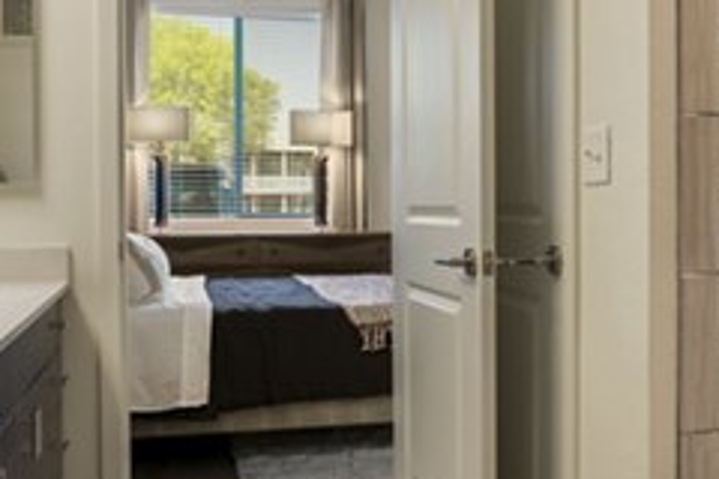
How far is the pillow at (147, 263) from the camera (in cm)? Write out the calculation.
Opposite edges: (131, 231), (139, 305)
Actual size ≈ 30.1 cm
Apparent size = sqrt((139 - 131)^2 + (305 - 231)^2) = 74 px
Focal length ≈ 920 px
Depth = focal length * actual size / apparent size = 920 * 30.1 / 74 = 374.2 cm
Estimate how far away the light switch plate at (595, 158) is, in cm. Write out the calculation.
Opposite edges: (595, 125), (595, 187)
Actual size ≈ 13.3 cm
Apparent size = 187 - 125 = 62 px
Depth = focal length * actual size / apparent size = 920 * 13.3 / 62 = 197.4 cm
